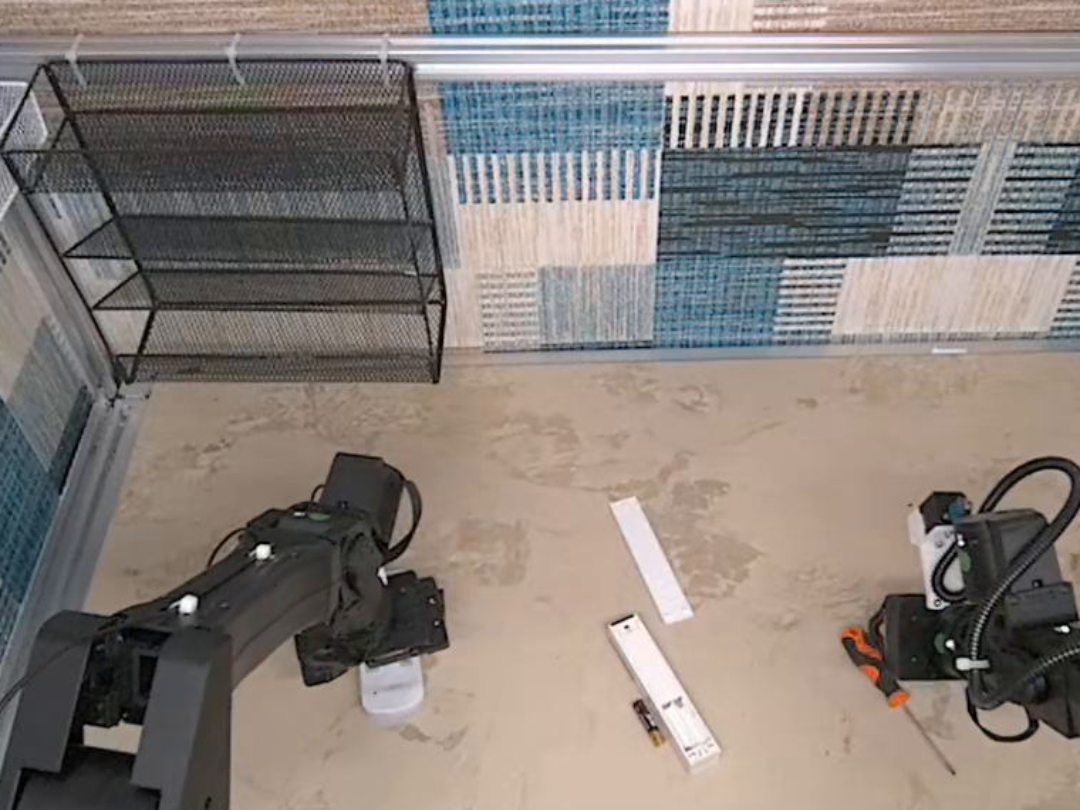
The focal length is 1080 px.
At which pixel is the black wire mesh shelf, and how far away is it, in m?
(220, 220), 1.129 m
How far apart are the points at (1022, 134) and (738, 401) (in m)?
0.395
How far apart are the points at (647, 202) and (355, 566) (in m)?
0.573
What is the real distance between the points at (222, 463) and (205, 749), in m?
0.678
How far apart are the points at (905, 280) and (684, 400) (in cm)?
29.3
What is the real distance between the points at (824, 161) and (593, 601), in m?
0.506
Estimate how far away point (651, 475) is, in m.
1.131
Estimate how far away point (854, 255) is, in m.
1.205
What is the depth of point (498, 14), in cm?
96.6
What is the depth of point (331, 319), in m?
1.220
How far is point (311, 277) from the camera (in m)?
1.195
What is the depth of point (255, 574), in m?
0.623
